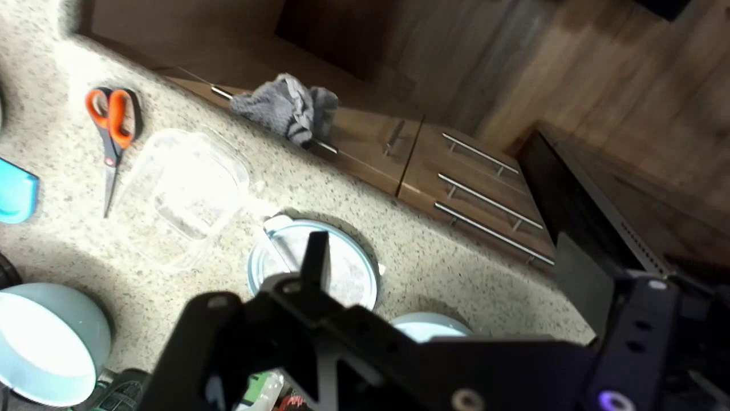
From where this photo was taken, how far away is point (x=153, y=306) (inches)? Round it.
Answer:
27 in
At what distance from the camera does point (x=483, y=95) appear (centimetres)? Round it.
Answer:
126 cm
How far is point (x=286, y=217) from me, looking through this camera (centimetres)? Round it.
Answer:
55 cm
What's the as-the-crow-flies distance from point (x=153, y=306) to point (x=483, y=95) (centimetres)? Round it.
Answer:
103 cm
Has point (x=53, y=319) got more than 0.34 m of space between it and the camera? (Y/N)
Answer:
Y
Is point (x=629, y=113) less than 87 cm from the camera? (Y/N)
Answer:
N
